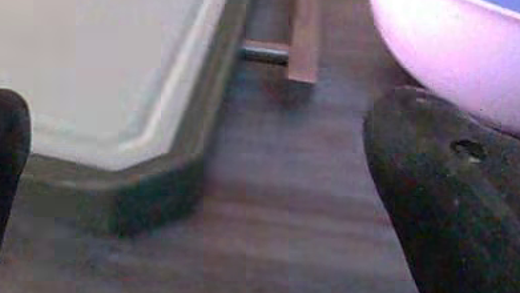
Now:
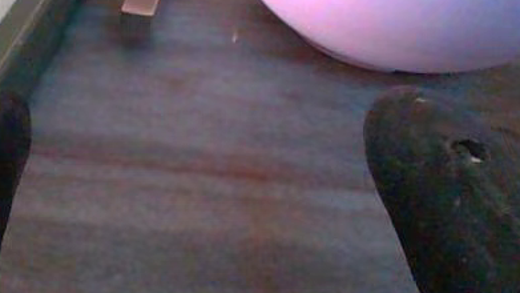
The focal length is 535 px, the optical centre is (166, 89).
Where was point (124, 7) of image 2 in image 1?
[290, 75]
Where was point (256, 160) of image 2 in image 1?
hidden
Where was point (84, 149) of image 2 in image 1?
[267, 197]
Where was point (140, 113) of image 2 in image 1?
[308, 168]
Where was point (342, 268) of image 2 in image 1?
out of view
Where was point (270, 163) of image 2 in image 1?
hidden
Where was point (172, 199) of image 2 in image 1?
[350, 243]
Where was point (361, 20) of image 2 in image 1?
[513, 92]
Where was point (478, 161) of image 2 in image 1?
on the gripper
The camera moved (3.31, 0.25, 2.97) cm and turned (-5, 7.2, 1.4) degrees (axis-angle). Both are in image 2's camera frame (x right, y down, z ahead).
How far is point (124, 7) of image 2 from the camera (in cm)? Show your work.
In image 1: (290, 75)
Lens distortion: small
Corrected for the turn = (290, 75) rotated by (5, -7.2, -1.4) degrees = (220, 27)
Disparity in x = 220 − 124 = 96 px
Pixels from centre = 220 − 166 = 54 px
Depth = (focal length × move right − pixels from centre × move ahead) / disparity = (535 × 3.31 − 54 × 2.97) / 96 = (1770.85 − 160.38) / 96 = 1610.47 / 96 = 16.8 cm
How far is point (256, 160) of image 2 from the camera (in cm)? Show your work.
In image 1: hidden, so can't triangulate
Estimated depth ≈ 14.6 cm
